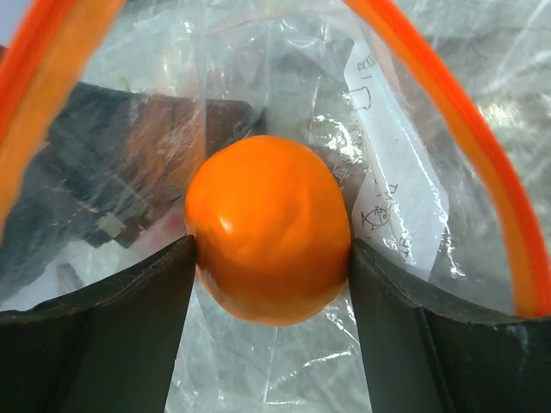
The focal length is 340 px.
Query: In this image, is the orange fruit narrower than 3 cm? Yes or no?
Result: no
